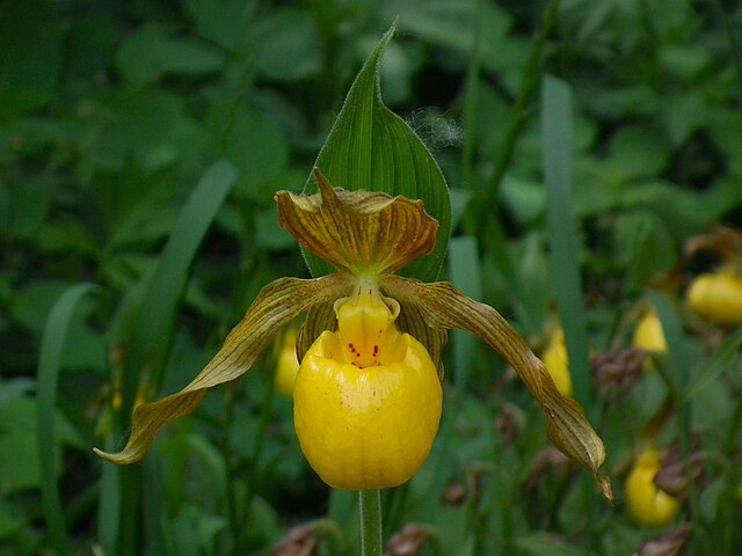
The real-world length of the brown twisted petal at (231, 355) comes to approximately 7 cm.
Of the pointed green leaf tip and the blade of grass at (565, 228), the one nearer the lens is the pointed green leaf tip.
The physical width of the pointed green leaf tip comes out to 3 cm.
